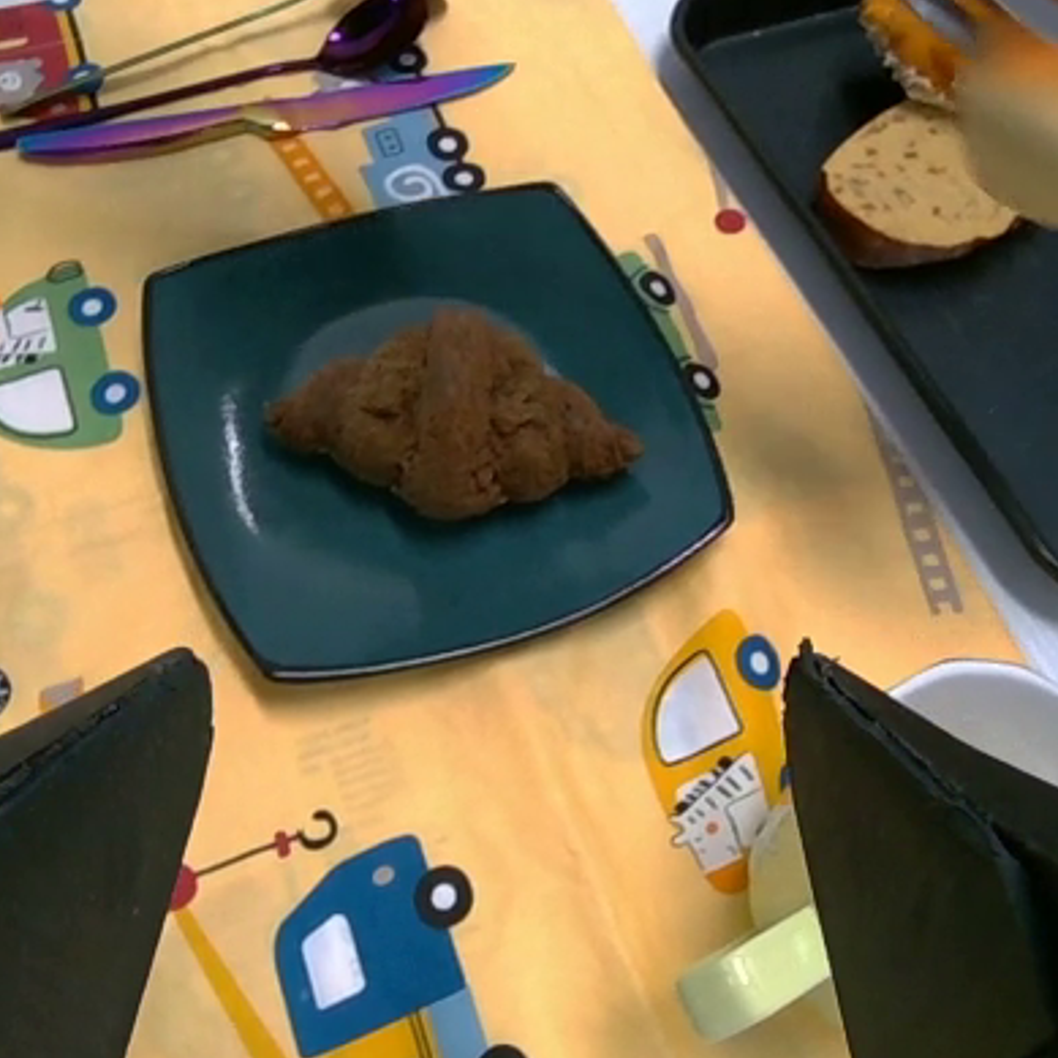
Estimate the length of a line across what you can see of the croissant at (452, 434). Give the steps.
Physical span: about 6.7 cm
Endpoints: (414, 509), (508, 328)
Span in the image = sqrt((508 - 414)^2 + (509 - 328)^2) = 204 px
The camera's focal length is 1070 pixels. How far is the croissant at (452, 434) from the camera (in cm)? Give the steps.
Distance = focal length * physical span / span in the image = 1070 * 6.7 / 204 = 35.1 cm
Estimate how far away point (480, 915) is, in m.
0.322
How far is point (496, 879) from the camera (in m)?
0.327
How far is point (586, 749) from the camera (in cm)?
34.7
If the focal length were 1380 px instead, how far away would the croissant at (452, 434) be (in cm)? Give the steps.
Distance = focal length * physical span / span in the image = 1380 * 6.7 / 204 = 45.3 cm
